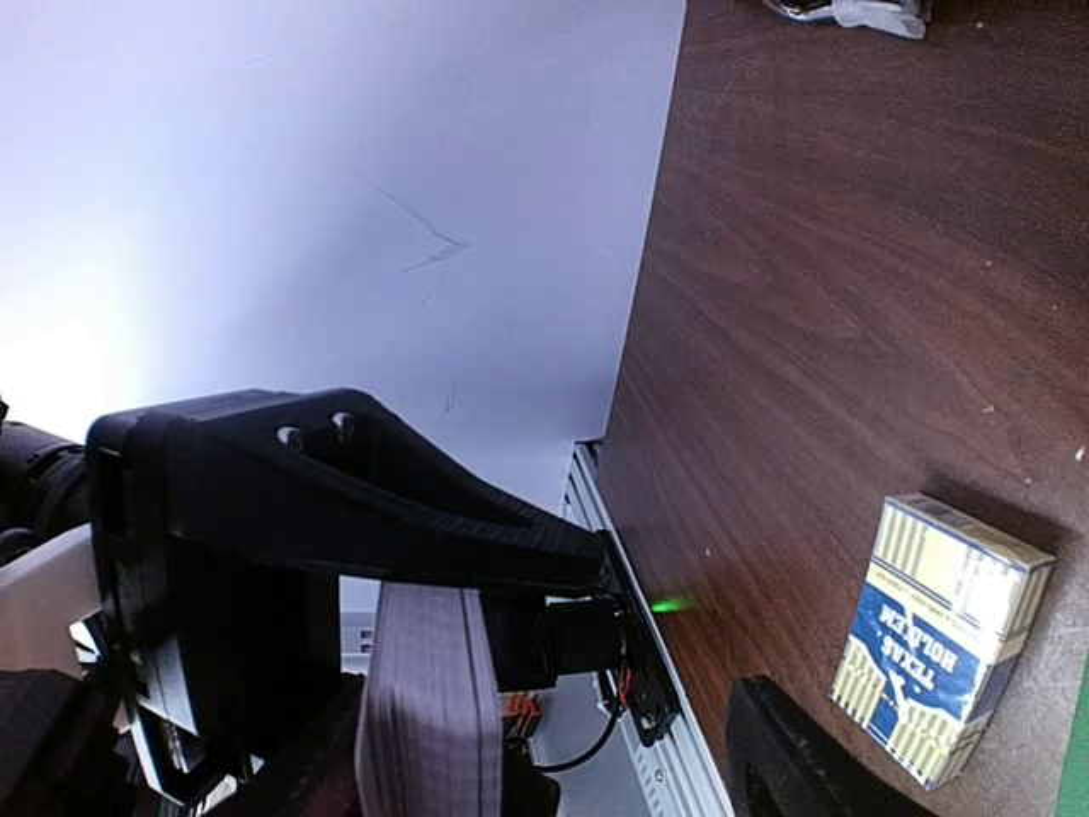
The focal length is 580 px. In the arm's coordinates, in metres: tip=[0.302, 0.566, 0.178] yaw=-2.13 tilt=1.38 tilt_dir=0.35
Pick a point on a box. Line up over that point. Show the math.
Box: at (955, 588)
Going straight down, the gripper lands at: (1017, 609)
Gap right in the picture ≈ -0.024 m
Gap up in the picture ≈ 0.006 m
Picture right, in the arm's axes = (cos(yaw), sin(yaw)) = (cos(-2.13), sin(-2.13)) = (-0.531, -0.848)
Picture up, in the arm's axes = (-sin(yaw), cos(yaw)) = (0.848, -0.531)
Move = gap right · picture right + gap up · picture up = -0.024 · (-0.531, -0.848) + 0.006 · (0.848, -0.531) = (0.018, 0.017) m
Target = tip + move = (0.302, 0.566) + (0.018, 0.017) = (0.320, 0.583) m
Length of the move = √(0.018² + 0.017²) = 0.025 m
Already lined up (within 0.02 m)? 0.025 ≥ 0.02, so no
